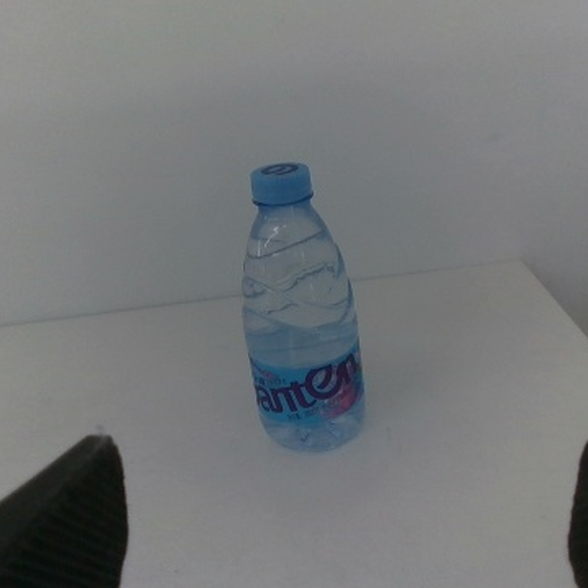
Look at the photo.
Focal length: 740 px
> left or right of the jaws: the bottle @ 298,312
I'm going with left.
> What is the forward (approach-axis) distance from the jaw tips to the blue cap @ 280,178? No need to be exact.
27 cm.
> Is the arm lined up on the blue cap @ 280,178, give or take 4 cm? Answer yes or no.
Yes.
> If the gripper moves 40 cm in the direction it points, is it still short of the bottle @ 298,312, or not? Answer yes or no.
No.
